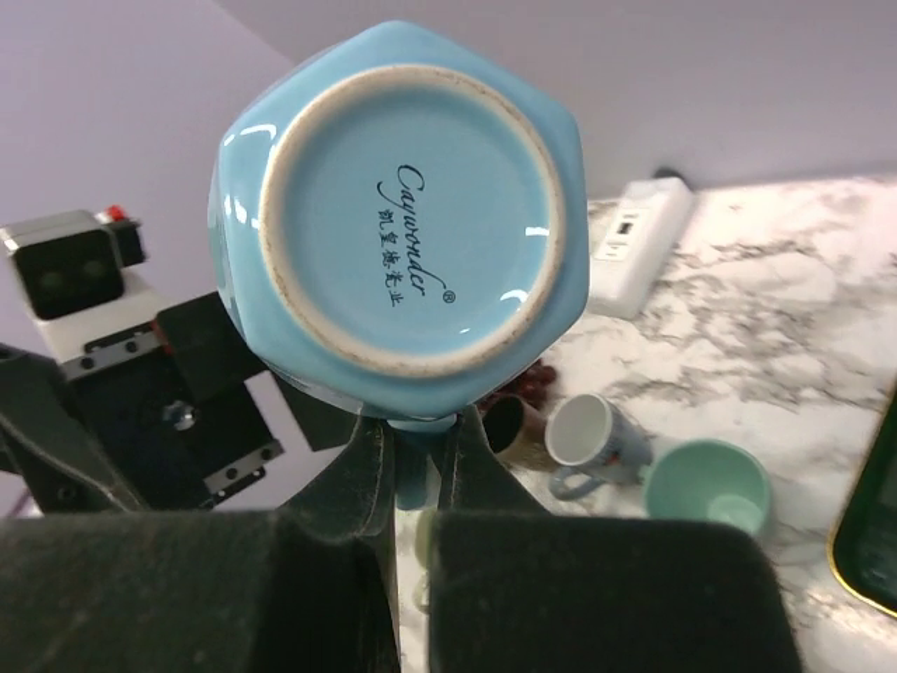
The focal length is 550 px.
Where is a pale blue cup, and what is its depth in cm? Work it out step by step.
Location: (400, 225)
Edge pixels: (240, 329), (570, 114)
Span in the image = √((570 - 240)² + (329 - 114)²) = 394 px
Actual span ≈ 7.1 cm
Depth = focal length × actual span / span in the image = 550 × 7.1 / 394 = 9.9 cm
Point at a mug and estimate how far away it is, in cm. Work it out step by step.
Location: (611, 452)
Edge pixels: (581, 396), (603, 483)
Span in the image = √((603 - 581)² + (483 - 396)²) = 90 px
Actual span ≈ 8.0 cm
Depth = focal length × actual span / span in the image = 550 × 8.0 / 90 = 48.9 cm
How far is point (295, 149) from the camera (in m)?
0.087
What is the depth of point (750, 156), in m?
0.551
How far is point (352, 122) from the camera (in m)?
0.090
